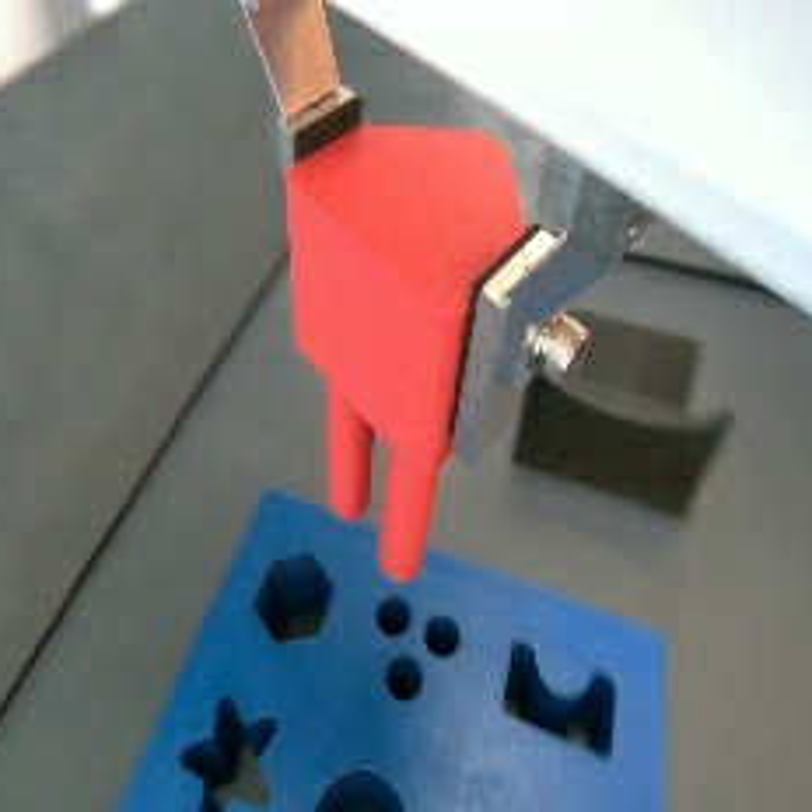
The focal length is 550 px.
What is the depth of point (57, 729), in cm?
31.8
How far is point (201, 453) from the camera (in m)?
0.42
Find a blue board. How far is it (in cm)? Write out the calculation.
Pixel: (509, 733)
Edge pixels: (173, 694), (663, 694)
Size in the image = 663 − 173 = 490 px
Actual size ≈ 24.1 cm
Distance = focal length × actual size / size in the image = 550 × 24.1 / 490 = 27.1 cm
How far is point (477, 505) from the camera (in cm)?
38.7
